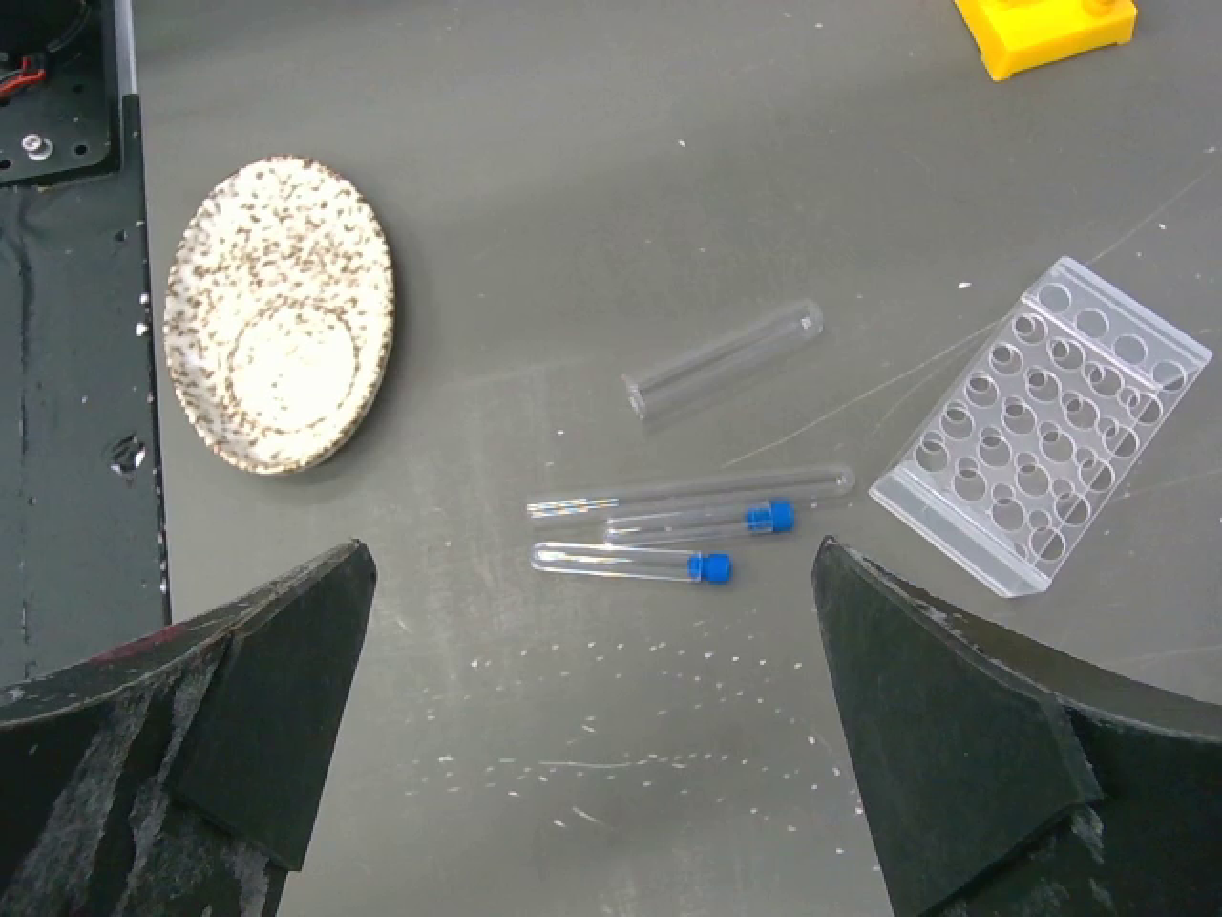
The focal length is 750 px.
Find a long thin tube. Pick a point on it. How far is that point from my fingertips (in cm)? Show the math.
Where the fingertips would meet: pixel (591, 566), depth ~ 14.9 cm
Long thin tube: pixel (825, 482), depth ~ 34.4 cm
Forward = object depth - fingertip depth = 34.4 - 14.9 = 19.5 cm
Right of the fingertips ~ 10.3 cm
Down from the fingertips ~ -1.2 cm
Total distance = sqrt(forward**2 + right**2 + down**2) = sqrt(19.5**2 + 10.3**2 + (-1.2)**2) = 22.1 cm
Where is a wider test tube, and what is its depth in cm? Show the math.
Pixel: (722, 362)
Edge pixels: (630, 402), (822, 318)
Apparent size = sqrt((822 - 630)**2 + (402 - 318)**2) = 210 px
Real size ~ 10.3 cm
Distance from the camera = focal length * real size / apparent size = 750 * 10.3 / 210 = 36.8 cm
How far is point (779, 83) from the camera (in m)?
0.40
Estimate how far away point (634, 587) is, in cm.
33.5
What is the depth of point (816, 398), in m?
0.35
